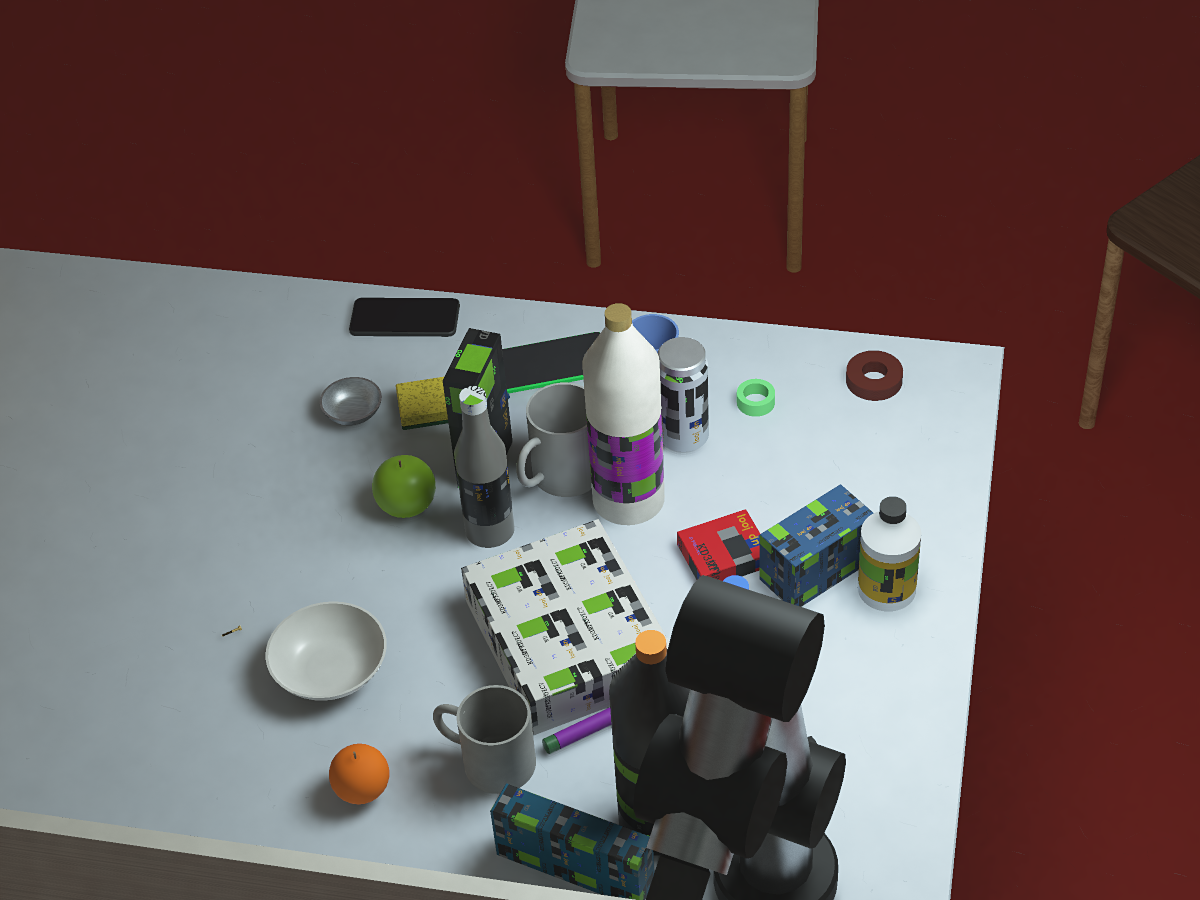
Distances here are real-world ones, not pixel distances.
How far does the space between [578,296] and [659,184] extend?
35.2 centimetres

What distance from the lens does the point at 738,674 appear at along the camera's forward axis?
1830mm

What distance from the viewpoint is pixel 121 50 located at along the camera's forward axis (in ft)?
15.407

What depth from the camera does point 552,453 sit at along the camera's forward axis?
261.3 centimetres

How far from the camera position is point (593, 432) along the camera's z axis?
253.8 cm

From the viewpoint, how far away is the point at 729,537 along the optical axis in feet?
8.455

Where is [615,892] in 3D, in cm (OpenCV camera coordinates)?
(1.6, 45.9, 226.8)

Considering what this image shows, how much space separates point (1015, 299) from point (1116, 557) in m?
0.632

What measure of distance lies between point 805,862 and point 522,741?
0.331 metres

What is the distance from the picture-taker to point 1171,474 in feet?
12.230

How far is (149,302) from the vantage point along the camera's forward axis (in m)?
2.942

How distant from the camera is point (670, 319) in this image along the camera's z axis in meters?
2.746

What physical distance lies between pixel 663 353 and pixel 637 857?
0.667 metres

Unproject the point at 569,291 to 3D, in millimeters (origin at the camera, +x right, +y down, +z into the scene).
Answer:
(-57, -298, 4112)

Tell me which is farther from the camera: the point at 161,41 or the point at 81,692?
the point at 161,41

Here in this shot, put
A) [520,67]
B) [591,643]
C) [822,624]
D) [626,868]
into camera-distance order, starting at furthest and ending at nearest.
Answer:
[520,67] → [591,643] → [626,868] → [822,624]

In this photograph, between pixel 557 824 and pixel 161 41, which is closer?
pixel 557 824
